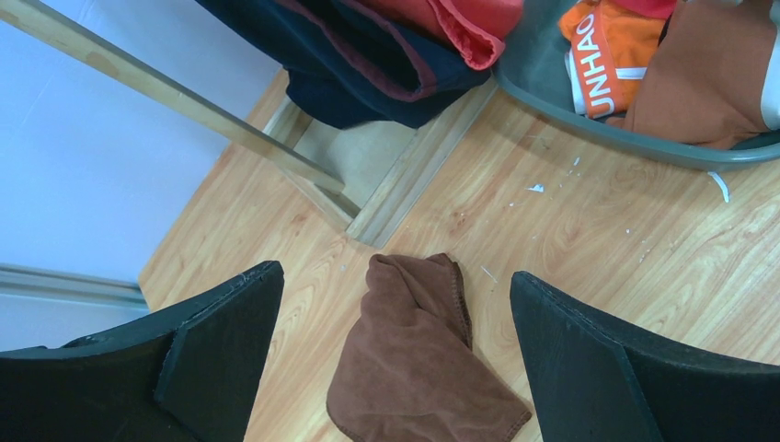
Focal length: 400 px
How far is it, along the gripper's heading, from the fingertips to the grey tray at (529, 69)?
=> 30 cm.
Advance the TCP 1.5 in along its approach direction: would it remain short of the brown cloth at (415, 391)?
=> Nope.
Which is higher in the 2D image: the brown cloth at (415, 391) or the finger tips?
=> The finger tips are higher in the 2D image.
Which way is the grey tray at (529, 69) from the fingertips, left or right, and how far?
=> Approximately 13 cm right.
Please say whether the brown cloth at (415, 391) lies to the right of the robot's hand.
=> Yep.
